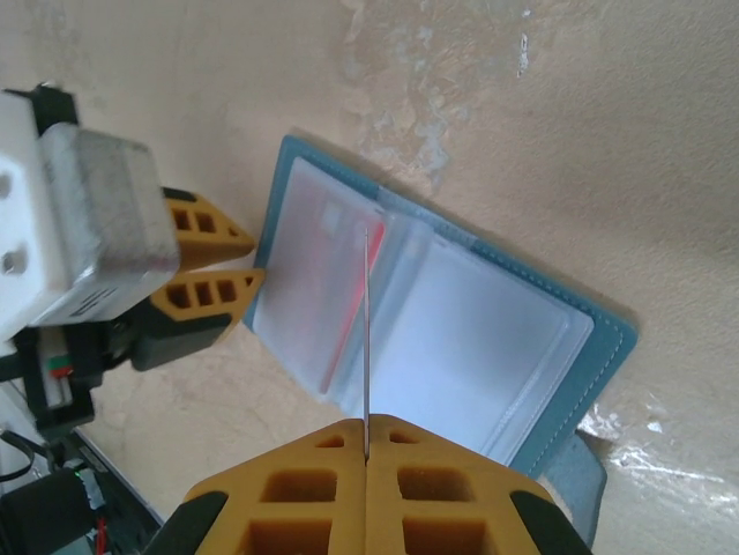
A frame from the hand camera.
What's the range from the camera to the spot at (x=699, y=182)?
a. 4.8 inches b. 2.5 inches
a.

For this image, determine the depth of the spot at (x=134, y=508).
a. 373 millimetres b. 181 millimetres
a.

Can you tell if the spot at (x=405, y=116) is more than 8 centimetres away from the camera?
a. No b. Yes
b.

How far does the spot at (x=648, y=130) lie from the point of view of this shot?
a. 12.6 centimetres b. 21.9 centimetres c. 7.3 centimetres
a.

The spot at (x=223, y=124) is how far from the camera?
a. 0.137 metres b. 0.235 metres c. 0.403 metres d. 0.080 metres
b.

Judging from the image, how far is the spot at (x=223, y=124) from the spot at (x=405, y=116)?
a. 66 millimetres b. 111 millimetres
b.

